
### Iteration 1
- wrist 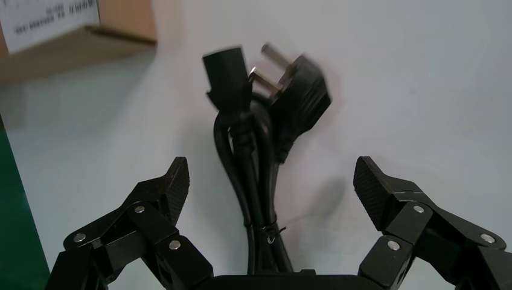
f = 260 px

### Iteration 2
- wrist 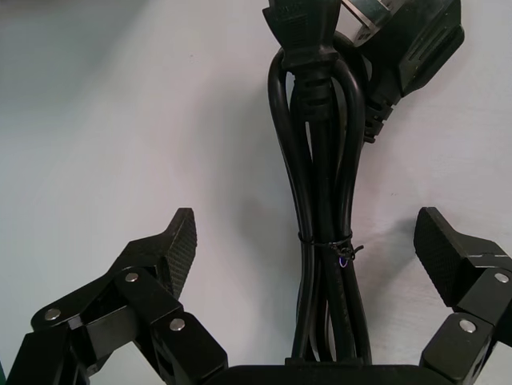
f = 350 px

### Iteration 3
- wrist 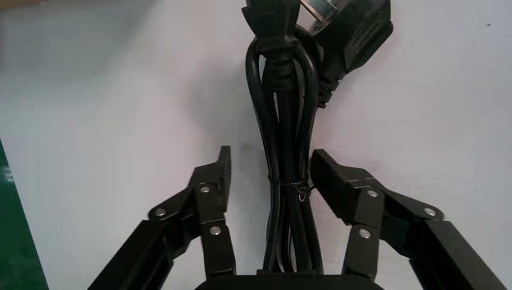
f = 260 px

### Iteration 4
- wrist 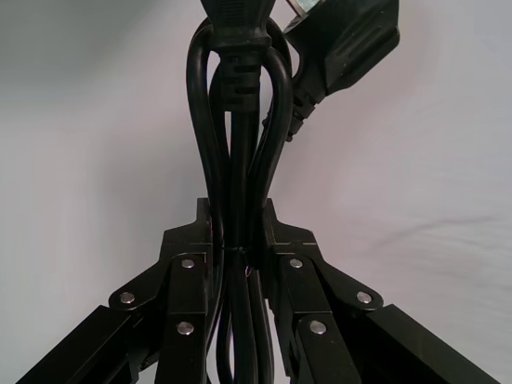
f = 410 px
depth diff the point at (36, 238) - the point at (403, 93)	0.092 metres.
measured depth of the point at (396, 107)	0.193 metres.
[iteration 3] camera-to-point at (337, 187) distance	0.129 metres.
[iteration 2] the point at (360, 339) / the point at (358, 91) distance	0.099 metres.
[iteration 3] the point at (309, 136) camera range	0.138 metres.
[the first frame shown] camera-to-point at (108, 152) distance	0.255 metres.
